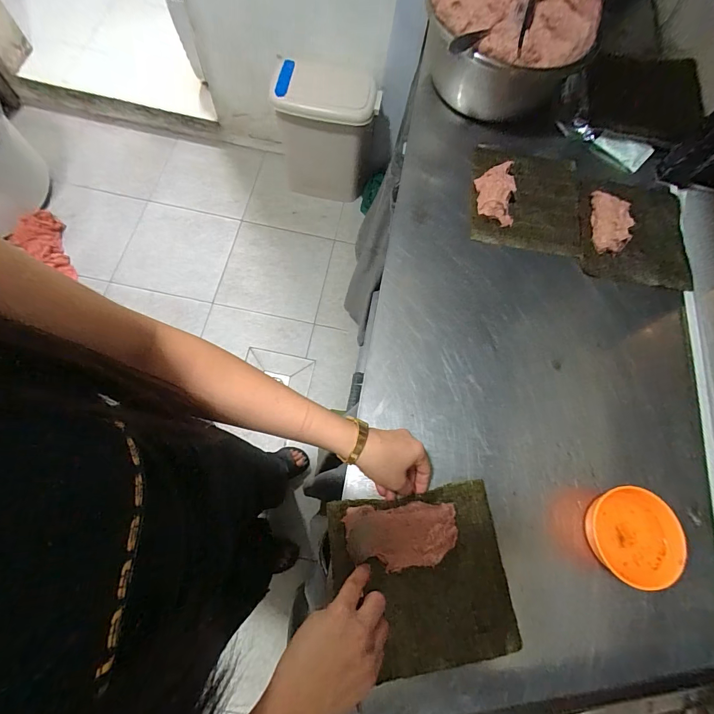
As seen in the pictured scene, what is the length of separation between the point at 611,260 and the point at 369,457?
20.28 inches

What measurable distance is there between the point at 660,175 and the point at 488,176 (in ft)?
1.051

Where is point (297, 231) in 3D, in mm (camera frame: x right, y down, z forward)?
(-251, -525, 1522)

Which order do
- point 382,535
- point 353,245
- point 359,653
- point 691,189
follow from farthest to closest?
point 353,245 > point 691,189 > point 382,535 > point 359,653

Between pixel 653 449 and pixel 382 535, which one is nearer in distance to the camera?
pixel 382 535

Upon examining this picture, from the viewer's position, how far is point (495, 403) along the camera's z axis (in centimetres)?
49.7

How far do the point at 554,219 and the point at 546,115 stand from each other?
189mm

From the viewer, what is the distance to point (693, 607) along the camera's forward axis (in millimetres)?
441

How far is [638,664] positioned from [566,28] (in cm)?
85.1

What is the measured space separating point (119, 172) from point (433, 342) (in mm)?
1690

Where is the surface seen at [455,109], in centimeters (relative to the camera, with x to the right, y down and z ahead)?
(17.8, -44.6, 65.6)

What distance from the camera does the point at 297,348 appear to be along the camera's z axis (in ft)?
4.424

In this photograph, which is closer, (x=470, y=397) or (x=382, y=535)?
(x=382, y=535)

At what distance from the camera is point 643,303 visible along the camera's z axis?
56.2 cm

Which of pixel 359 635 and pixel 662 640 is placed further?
pixel 662 640

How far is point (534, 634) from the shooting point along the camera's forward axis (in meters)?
0.416

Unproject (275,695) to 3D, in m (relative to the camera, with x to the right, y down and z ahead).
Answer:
(-0.063, 0.263, 0.282)

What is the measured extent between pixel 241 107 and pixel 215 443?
1.301 metres

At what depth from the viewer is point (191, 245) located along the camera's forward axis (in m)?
1.452

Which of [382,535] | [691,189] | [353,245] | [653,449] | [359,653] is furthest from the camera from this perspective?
[353,245]

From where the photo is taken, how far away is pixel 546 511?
1.513 ft

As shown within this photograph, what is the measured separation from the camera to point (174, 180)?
1529 millimetres

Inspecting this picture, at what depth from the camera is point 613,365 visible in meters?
0.518
